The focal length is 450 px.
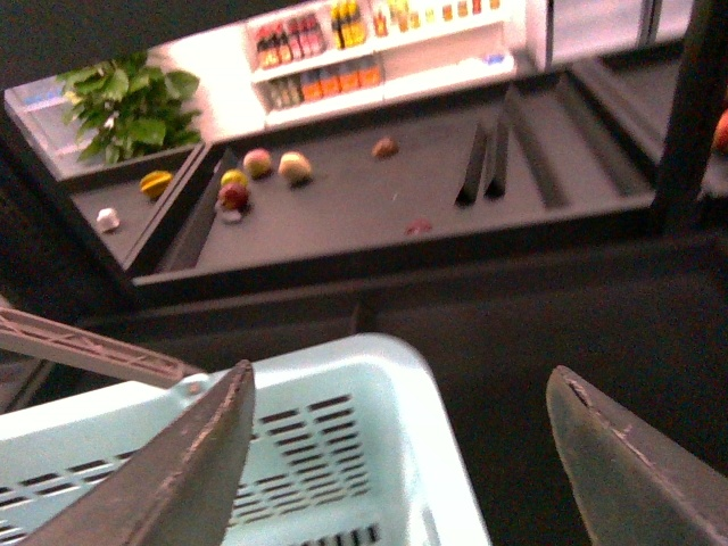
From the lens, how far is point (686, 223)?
71.2 centimetres

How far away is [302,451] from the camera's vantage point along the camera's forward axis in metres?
0.306

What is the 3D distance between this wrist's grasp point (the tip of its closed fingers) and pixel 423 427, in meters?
0.135

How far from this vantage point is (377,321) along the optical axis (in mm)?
818

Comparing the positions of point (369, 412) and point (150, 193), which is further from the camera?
point (150, 193)

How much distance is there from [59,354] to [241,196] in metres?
1.100

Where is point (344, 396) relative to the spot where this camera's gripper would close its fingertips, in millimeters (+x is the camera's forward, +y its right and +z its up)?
(176, -20, -50)

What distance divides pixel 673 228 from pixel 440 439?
697mm

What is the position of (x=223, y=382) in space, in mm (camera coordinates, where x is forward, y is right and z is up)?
(89, -28, -21)

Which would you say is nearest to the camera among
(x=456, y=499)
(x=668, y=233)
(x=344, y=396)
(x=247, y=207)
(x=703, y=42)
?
(x=456, y=499)

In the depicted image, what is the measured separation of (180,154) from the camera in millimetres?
1538

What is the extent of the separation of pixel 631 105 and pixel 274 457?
109.3cm

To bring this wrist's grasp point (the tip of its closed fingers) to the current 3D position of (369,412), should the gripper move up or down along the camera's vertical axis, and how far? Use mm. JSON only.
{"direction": "down", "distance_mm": 61}

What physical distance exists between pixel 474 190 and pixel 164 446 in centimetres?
102.2

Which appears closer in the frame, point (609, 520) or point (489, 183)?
point (609, 520)

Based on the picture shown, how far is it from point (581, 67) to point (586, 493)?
142.2 centimetres

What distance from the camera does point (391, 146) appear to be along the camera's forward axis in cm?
128.8

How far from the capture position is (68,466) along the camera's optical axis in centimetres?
27.5

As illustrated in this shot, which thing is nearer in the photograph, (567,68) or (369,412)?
(369,412)

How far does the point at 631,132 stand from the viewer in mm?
928

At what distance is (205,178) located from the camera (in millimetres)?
1421

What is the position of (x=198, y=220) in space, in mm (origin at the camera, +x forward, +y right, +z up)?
(1226, -450, 158)

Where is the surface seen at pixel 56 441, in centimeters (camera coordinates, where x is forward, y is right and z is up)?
(25.8, -17.7, -9.4)

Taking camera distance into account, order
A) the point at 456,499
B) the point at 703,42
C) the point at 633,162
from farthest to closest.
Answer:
the point at 633,162, the point at 703,42, the point at 456,499

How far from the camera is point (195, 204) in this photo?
1.328 m

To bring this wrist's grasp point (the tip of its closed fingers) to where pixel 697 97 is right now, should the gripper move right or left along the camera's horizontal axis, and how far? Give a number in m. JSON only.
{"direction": "right", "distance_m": 0.430}

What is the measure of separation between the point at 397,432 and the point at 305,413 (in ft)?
0.186
